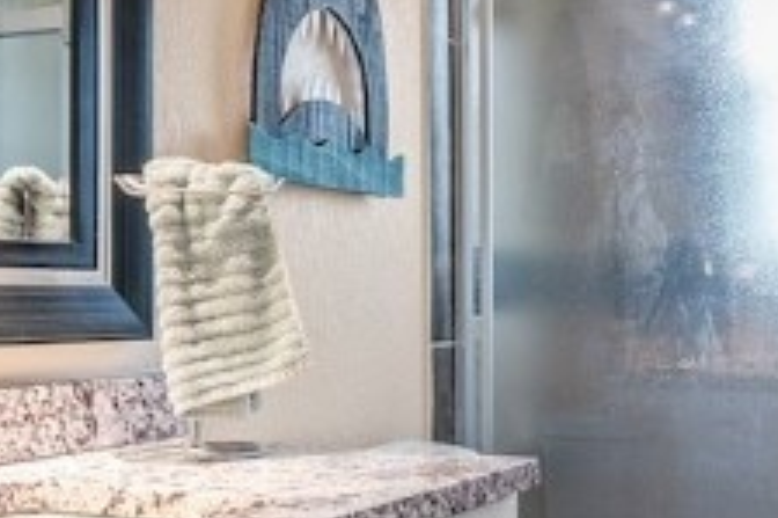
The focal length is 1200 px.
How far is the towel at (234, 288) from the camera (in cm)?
153.2
